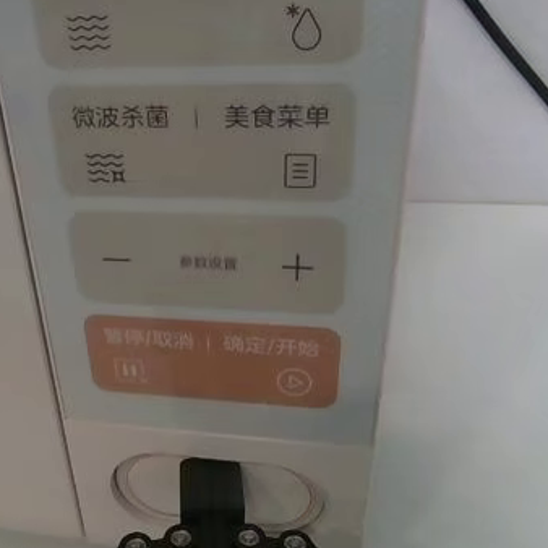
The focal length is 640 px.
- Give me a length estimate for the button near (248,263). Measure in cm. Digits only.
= 5.8
